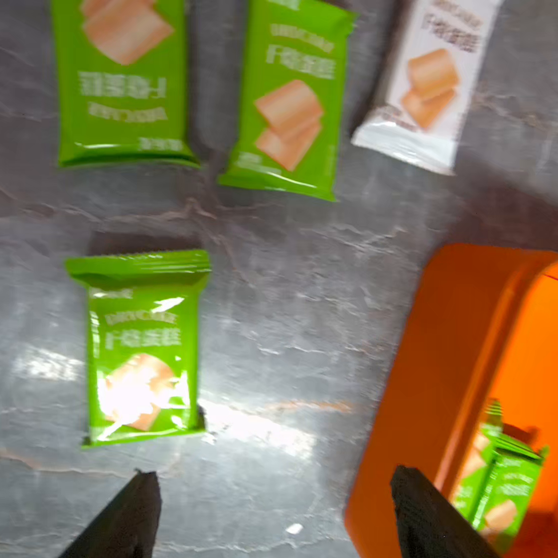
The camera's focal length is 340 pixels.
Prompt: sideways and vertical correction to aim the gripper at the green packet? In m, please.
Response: 0.058 m to the left and 0.003 m up in the gripper's frame.

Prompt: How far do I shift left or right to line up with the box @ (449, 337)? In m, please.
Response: Estimate: 0.083 m to the right.

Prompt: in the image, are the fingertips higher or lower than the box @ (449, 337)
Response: In the image, the fingertips appear lower than the box @ (449, 337).

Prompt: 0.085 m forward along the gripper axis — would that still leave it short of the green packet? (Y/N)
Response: N

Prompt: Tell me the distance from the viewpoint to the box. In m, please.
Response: The camera is 0.163 m from the box.

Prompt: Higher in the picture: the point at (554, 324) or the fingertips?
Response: The point at (554, 324) is higher in the picture.

